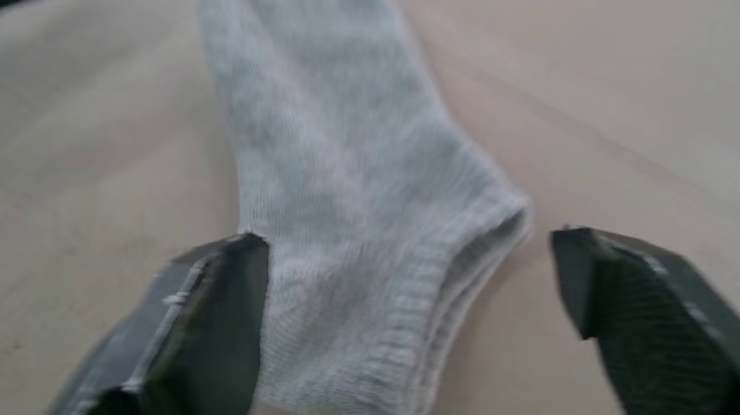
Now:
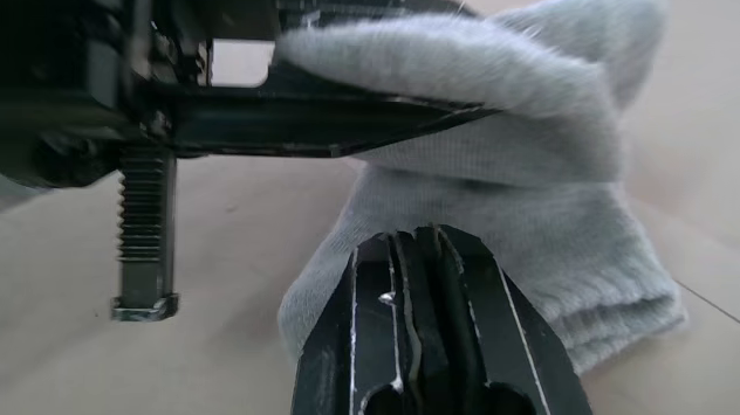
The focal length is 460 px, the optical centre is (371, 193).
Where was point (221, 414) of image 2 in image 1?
[106, 121]
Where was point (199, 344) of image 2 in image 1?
[88, 92]
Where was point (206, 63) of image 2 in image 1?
out of view
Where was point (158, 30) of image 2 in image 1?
out of view
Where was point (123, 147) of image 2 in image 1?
out of view
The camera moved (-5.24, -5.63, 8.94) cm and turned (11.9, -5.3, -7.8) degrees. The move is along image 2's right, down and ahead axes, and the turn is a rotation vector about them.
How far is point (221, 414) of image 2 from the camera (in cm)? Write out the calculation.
Same point in image 1: (106, 121)
Lens distortion: small
Without the rotation = (106, 121) rotated by (-11.9, 5.3, 7.8) degrees = (169, 188)
Disparity in y = 188 - 414 = -226 px
Pixels from centre = 188 - 193 = -5 px
Depth = (focal length * move down - pixels from centre * move ahead) / disparity = (460 * (-5.63) - (-5) * 8.94) / (-226) = (-2589.8 - (-44.7)) / (-226) = -2545.1 / (-226) = 11.3 cm
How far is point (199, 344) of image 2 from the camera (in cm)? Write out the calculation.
Same point in image 1: (88, 92)
Lens distortion: small
Without the rotation = (88, 92) rotated by (-11.9, 5.3, 7.8) degrees = (159, 160)
Disparity in y = 160 - 344 = -184 px
Pixels from centre = 160 - 193 = -33 px
Depth = (focal length * move down - pixels from centre * move ahead) / disparity = (460 * (-5.63) - (-33) * 8.94) / (-184) = (-2589.8 - (-295.02)) / (-184) = -2294.78 / (-184) = 12.5 cm
